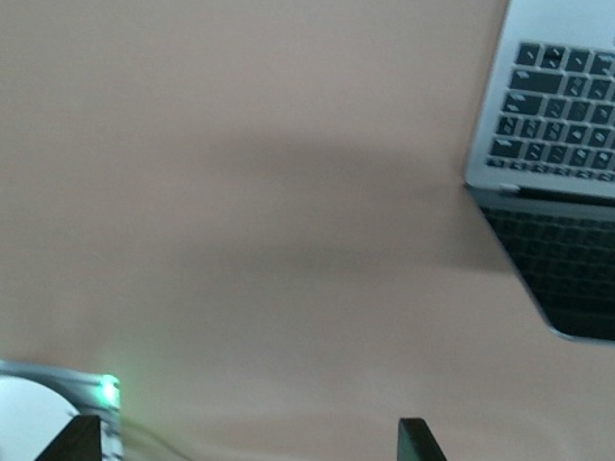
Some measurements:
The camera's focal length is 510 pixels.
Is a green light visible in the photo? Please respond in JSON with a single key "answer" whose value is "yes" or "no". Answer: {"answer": "yes"}
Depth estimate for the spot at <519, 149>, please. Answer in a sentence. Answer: The spot at <519, 149> sits about 42.8 cm away.
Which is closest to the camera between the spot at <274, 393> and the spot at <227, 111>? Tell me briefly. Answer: Going with the spot at <227, 111>.
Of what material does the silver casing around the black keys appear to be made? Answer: The silver casing appears to be made of metal.
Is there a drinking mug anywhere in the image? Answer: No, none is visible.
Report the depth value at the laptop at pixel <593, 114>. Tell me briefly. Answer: Roughly 41.4 cm from the viewpoint.
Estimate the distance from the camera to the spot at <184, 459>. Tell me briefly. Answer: Maybe 59.5 cm.
